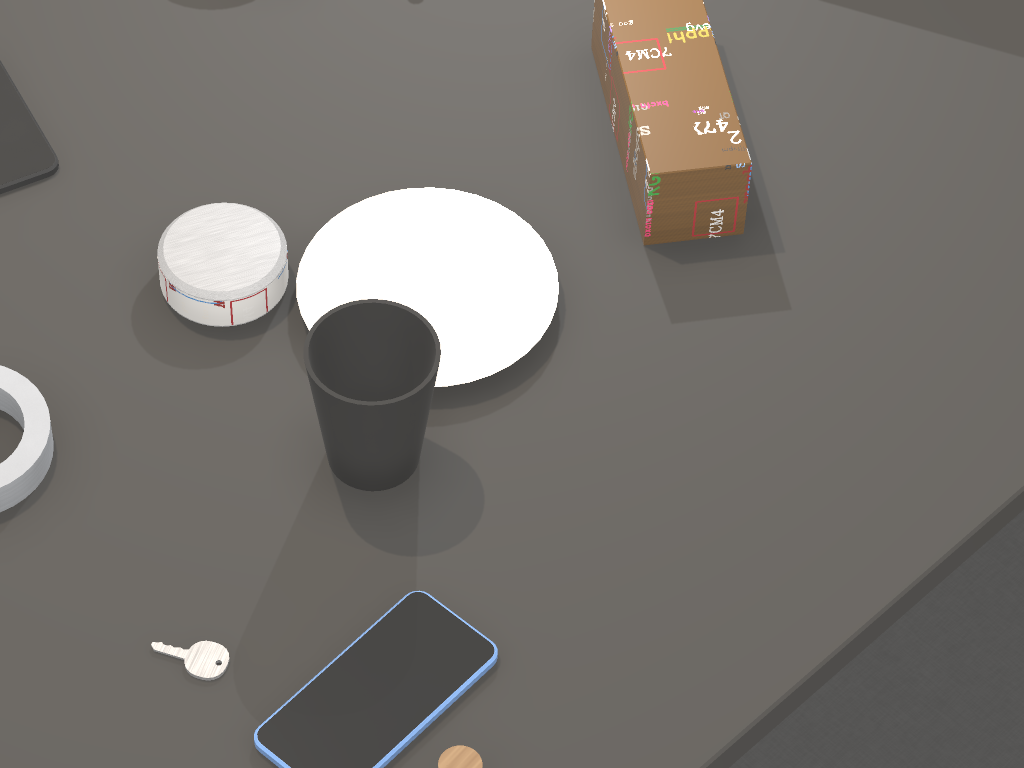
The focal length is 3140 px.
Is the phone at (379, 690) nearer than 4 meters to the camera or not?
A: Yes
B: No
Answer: A
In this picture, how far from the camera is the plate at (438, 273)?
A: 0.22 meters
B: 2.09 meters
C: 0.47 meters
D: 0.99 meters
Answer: B
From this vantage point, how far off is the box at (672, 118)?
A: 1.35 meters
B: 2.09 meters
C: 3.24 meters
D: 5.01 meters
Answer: B
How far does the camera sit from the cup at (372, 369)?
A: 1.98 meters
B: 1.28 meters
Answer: A
